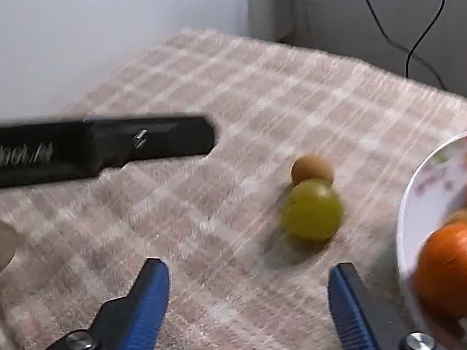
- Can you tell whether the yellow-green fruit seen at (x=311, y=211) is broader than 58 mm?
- No
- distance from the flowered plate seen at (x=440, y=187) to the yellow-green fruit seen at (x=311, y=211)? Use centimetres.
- I'd say 7.4 cm.
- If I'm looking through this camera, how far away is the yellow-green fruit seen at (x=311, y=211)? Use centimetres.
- 19.4 cm.
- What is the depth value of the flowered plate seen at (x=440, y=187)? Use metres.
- Depth: 0.187 m.
